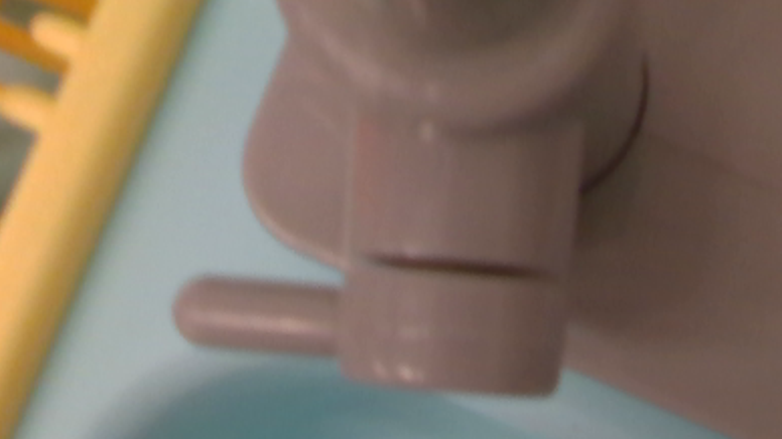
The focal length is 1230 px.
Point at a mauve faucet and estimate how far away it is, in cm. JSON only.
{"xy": [460, 79], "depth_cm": 8.3}
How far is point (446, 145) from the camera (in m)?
0.088
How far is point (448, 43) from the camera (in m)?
0.081
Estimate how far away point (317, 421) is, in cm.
18.2
